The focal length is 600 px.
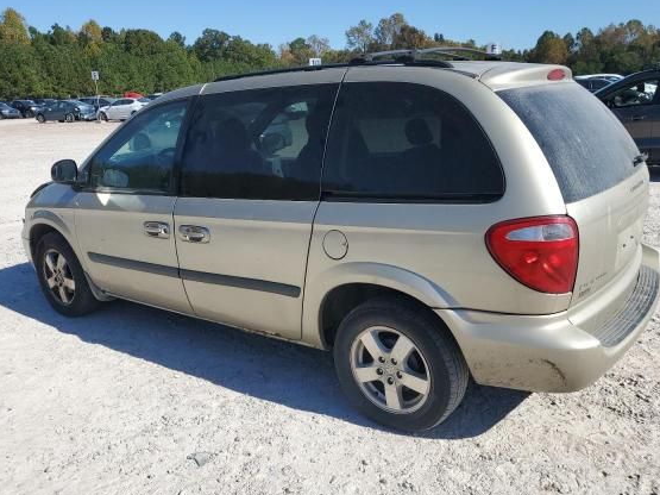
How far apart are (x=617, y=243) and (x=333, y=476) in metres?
1.79

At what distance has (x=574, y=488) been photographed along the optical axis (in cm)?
260

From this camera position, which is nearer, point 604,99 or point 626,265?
point 626,265

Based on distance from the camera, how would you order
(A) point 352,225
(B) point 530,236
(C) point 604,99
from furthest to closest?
(C) point 604,99, (A) point 352,225, (B) point 530,236

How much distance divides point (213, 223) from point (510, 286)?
1.82m

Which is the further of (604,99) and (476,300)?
(604,99)

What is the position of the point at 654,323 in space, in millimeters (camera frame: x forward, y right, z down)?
(4196, 2286, 532)

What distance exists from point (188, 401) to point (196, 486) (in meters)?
0.81

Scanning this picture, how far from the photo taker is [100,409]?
11.6ft

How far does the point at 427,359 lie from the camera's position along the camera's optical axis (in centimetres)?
290

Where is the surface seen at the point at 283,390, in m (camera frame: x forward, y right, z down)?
(3.63, -0.28, 0.86)

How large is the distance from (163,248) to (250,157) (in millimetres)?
923

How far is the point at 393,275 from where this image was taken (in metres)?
2.88

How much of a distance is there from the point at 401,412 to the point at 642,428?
1.20 meters

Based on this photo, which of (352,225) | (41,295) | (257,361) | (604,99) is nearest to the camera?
(352,225)

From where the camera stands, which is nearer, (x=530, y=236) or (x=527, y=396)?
(x=530, y=236)

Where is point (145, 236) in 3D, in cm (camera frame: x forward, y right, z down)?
(407, -124, -8)

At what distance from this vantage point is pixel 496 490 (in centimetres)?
263

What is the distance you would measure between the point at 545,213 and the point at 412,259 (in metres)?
0.64

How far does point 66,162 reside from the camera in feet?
15.4

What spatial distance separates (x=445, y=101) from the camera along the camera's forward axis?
113 inches

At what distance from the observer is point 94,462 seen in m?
3.03

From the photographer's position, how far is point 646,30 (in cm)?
7811
